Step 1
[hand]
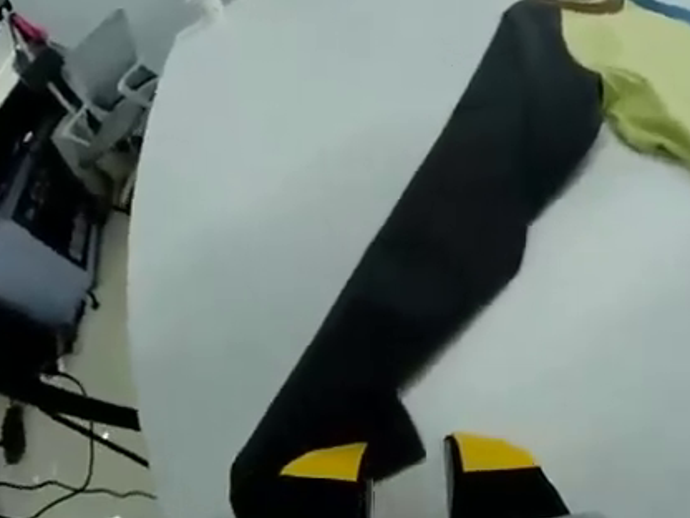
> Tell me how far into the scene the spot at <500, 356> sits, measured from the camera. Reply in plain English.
The camera is 12.6 centimetres from the spot at <500, 356>.
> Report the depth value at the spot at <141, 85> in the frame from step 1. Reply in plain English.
Its depth is about 148.2 centimetres.
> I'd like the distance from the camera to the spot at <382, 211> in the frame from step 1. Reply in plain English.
18.0 centimetres.
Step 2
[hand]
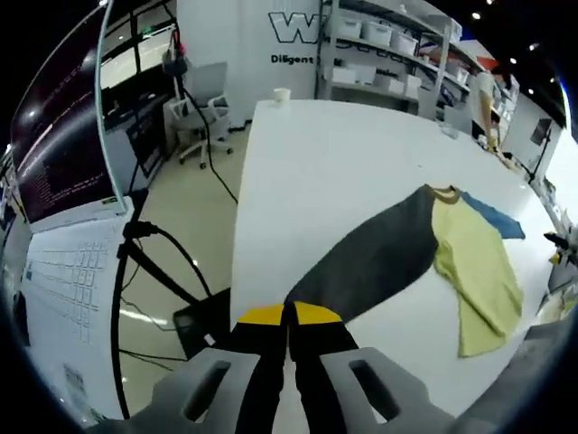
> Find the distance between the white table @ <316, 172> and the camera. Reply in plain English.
Around 41.0 centimetres.
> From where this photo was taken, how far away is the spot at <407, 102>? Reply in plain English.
Looks like 208.3 centimetres.
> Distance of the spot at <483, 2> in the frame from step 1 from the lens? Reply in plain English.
The depth is 28.1 centimetres.
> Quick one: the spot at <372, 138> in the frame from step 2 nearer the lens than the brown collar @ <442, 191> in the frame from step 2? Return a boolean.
False
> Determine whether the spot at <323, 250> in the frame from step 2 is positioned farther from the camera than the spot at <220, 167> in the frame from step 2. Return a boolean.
False
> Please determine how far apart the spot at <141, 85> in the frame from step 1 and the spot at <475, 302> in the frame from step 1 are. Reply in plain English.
About 201.2 centimetres apart.
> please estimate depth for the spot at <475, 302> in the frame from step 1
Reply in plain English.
The spot at <475, 302> in the frame from step 1 sits about 13.7 centimetres away.
